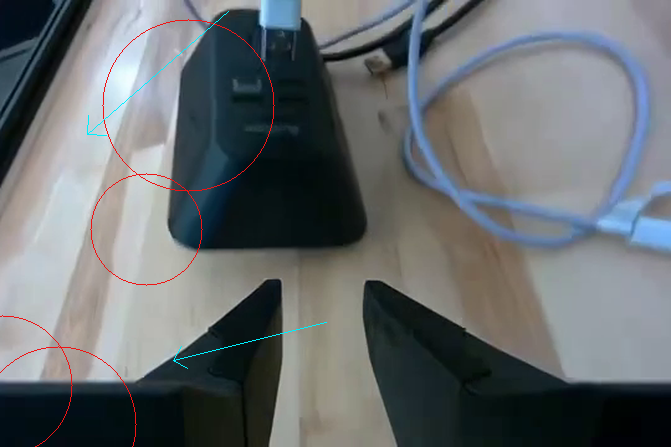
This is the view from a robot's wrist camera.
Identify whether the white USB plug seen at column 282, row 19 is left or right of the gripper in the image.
left
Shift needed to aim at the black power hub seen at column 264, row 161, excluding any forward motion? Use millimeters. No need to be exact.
18 millimetres to the left, 28 millimetres up
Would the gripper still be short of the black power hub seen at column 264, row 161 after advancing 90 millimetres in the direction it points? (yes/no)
no
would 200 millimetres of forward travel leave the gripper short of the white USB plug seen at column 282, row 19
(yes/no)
no
